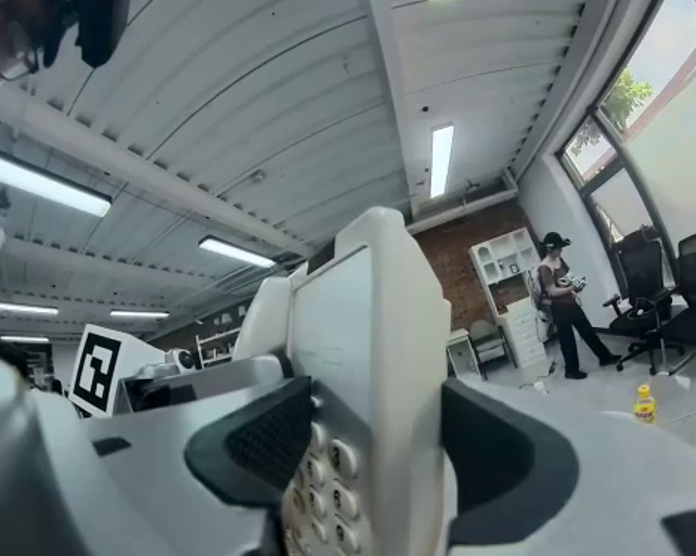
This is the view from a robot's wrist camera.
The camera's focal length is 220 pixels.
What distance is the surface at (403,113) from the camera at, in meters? Depth: 1.495 m.
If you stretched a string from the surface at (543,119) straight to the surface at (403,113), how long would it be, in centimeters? Roughly 201.4 cm in a straight line.
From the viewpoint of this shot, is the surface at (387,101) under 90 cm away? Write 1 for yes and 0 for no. 0
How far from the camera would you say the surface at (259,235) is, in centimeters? Depth: 283.5 cm.
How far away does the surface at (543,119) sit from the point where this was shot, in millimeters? It's about 1745 mm away.
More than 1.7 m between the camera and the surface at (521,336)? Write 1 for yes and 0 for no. 1
